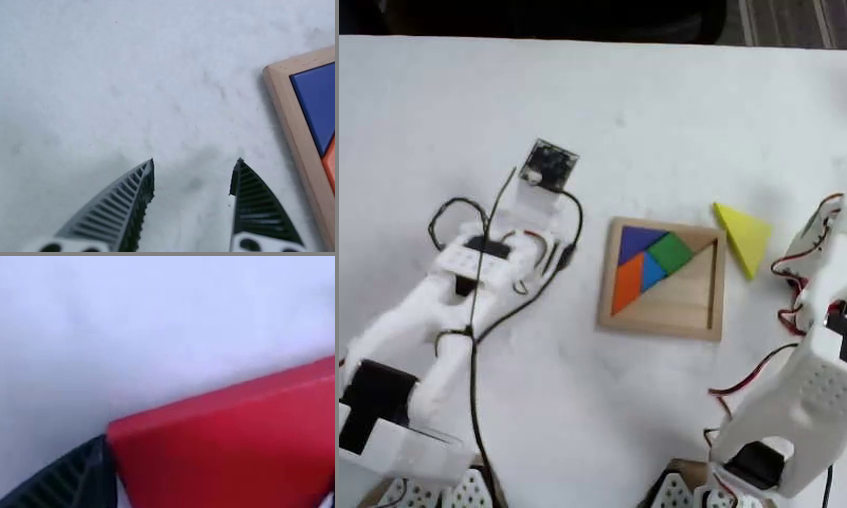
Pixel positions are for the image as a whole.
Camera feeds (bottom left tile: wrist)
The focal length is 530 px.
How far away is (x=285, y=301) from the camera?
0.107 m

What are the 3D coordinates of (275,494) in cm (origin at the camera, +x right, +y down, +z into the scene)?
(2.4, 2.5, 12.1)

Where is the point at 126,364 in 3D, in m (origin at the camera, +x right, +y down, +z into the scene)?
(-0.009, -0.004, 0.113)

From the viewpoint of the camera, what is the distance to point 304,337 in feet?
0.360

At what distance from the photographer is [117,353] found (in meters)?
0.112

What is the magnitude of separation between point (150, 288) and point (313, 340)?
0.035 m

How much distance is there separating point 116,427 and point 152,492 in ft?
0.056

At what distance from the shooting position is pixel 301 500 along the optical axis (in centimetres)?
12.2

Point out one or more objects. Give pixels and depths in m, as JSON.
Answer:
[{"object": "red triangle", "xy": [254, 451], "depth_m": 0.115}]

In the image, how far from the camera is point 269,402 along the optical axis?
109mm

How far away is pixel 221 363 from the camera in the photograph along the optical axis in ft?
0.369

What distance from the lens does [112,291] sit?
0.353 feet

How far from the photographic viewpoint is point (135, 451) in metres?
0.115

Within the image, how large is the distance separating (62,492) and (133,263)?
47mm
